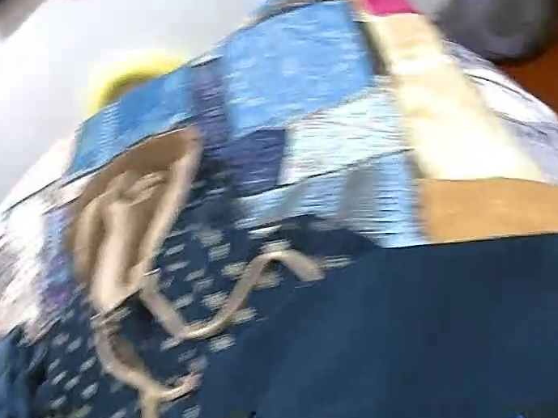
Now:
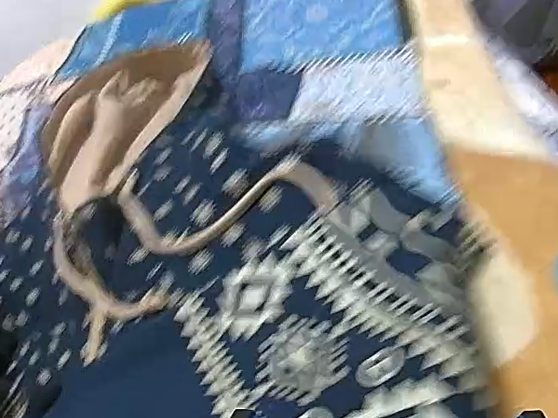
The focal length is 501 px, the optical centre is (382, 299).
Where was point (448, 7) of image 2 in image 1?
[412, 30]
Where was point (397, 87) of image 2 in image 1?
[377, 126]
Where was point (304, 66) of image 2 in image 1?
[289, 122]
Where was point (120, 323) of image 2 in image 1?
[169, 403]
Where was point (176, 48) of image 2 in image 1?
[168, 135]
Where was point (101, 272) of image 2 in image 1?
[146, 362]
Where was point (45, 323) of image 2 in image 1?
[105, 412]
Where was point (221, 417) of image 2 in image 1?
out of view
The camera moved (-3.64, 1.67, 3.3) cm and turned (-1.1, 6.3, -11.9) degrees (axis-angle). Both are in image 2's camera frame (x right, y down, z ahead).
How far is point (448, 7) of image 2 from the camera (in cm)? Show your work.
In image 1: (412, 30)
Lens distortion: too large to triangulate
Depth by eye ≈ 57.7 cm
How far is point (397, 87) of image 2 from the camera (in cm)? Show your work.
In image 1: (377, 126)
Lens distortion: too large to triangulate
Depth by eye ≈ 47.1 cm
